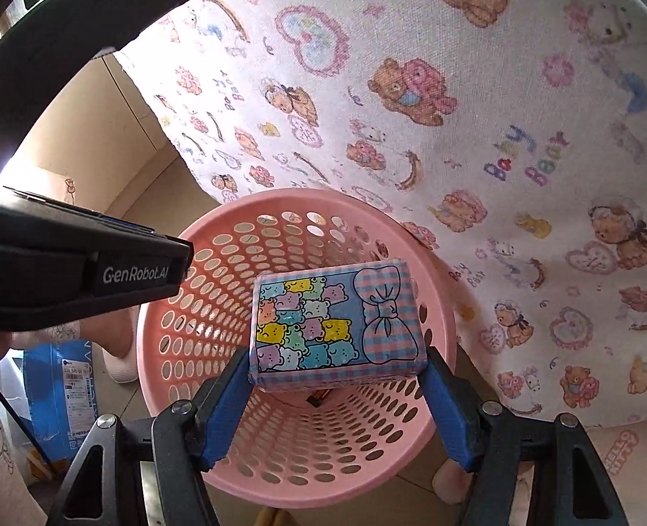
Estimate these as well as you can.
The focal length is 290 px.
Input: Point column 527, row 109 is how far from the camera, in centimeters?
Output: It's roughly 6.0 cm from the lens.
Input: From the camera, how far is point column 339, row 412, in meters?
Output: It's 0.321 m away.
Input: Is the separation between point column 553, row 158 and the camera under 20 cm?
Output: yes
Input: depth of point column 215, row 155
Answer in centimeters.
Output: About 27.9 cm.
